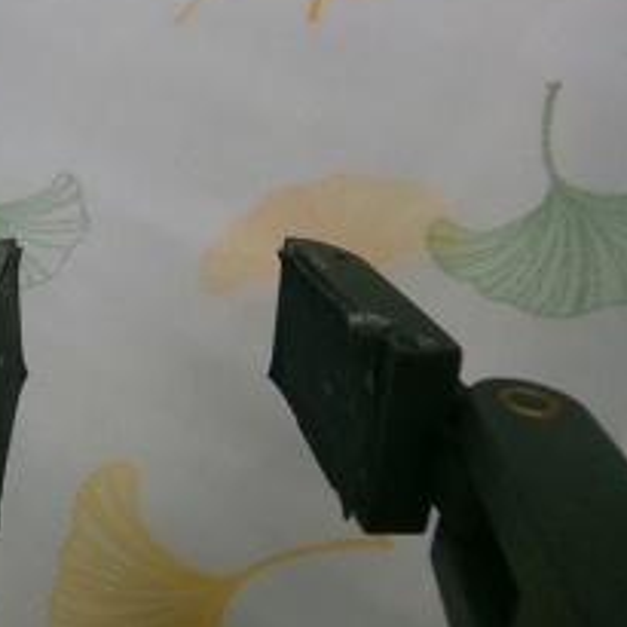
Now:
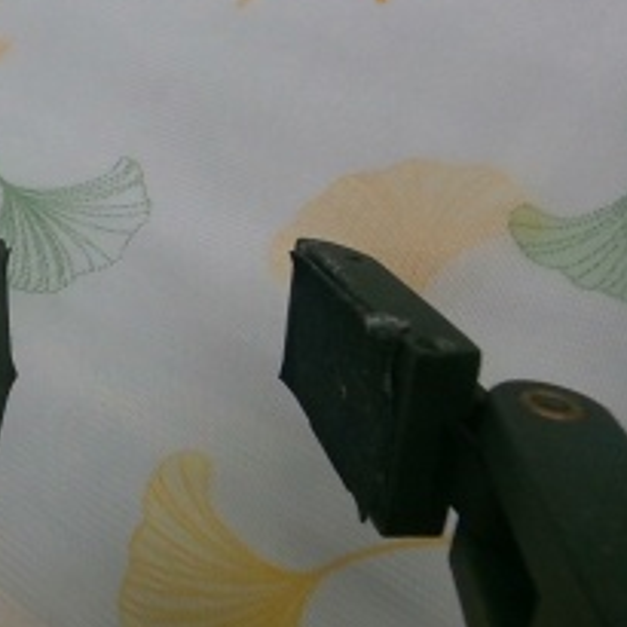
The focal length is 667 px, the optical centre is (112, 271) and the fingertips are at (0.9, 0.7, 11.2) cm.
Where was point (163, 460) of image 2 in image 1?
[93, 470]
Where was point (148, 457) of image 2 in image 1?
[79, 467]
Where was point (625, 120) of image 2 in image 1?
[535, 138]
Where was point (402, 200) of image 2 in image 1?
[328, 214]
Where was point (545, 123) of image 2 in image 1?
[463, 140]
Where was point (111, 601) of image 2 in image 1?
[42, 608]
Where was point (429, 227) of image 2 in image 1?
[353, 241]
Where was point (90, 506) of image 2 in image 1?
[23, 516]
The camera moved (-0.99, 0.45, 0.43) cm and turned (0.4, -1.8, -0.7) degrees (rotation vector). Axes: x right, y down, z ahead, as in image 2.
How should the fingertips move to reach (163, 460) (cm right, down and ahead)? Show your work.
In image 1: (93, 470)
Lens distortion: small
Corrected for the turn = (93, 470) rotated by (-0.4, 1.8, 0.7) degrees = (111, 475)
Parallax in x = 111 - 163 = -52 px
Pixels from centre = 111 - 112 = -1 px
Depth = (focal length × move right - pixels from centre × move ahead) / parallax = (667 × (-0.99) - (-1) × 0.43) / (-52) = (-660.33 - (-0.43)) / (-52) = -659.9 / (-52) = 12.7 cm
Right of the camera = (x - centre x) × depth / focal length = (163 - 112) × 12.7 / 667 = 1.0 cm
Down from the camera = (y - centre y) × depth / focal length = (460 - 271) × 12.7 / 667 = 3.6 cm
Offset = (right, down, depth) - fingertips = (1.0, 3.6, 12.7) - (0.9, 0.7, 11.2) = (0.1, 2.9, 1.5) cm
Between the fingers? no
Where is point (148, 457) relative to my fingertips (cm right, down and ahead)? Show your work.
In image 1: (79, 467)
Lens distortion: small
Corrected for the turn = (79, 467) rotated by (-0.4, 1.8, 0.7) degrees = (98, 472)
Parallax in x = 98 - 148 = -50 px
Pixels from centre = 98 - 112 = -14 px
Depth = (focal length × move right - pixels from centre × move ahead) / parallax = (667 × (-0.99) - (-14) × 0.43) / (-50) = (-660.33 - (-6.02)) / (-50) = -654.31 / (-50) = 13.1 cm
Right of the camera = (x - centre x) × depth / focal length = (148 - 112) × 13.1 / 667 = 0.7 cm
Down from the camera = (y - centre y) × depth / focal length = (457 - 271) × 13.1 / 667 = 3.7 cm
Offset = (right, down, depth) - fingertips = (0.7, 3.7, 13.1) - (0.9, 0.7, 11.2) = (-0.2, 3.0, 1.9) cm
Between the fingers? no
